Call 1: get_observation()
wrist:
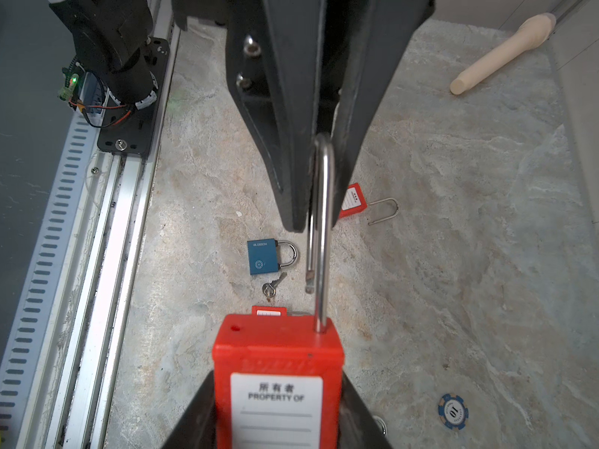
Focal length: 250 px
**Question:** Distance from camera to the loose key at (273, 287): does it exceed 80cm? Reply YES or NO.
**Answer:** NO

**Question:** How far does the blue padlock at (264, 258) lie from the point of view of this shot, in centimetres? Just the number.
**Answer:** 33.8

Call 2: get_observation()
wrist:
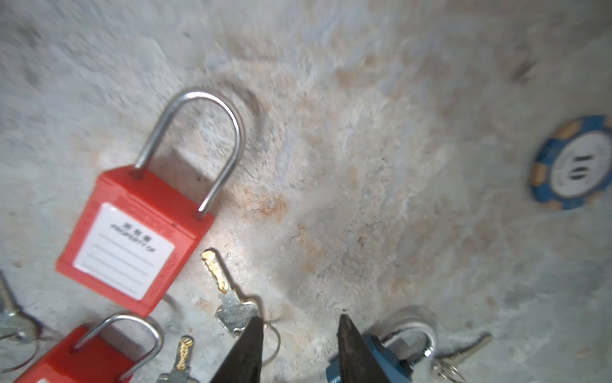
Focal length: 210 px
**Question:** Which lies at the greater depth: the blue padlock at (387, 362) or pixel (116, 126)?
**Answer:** blue padlock at (387, 362)

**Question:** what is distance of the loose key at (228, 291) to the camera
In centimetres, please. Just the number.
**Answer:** 11.3

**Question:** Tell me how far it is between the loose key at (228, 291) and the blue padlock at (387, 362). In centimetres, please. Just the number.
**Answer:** 9.2

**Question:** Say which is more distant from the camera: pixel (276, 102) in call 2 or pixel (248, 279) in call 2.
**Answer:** pixel (248, 279) in call 2

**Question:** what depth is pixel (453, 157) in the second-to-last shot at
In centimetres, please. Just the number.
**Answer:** 47.1

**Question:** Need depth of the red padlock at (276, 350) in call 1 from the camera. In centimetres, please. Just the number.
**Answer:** 6.8

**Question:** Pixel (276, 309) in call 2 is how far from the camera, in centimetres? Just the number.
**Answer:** 11.8

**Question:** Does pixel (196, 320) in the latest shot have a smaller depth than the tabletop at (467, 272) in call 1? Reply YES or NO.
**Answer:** YES

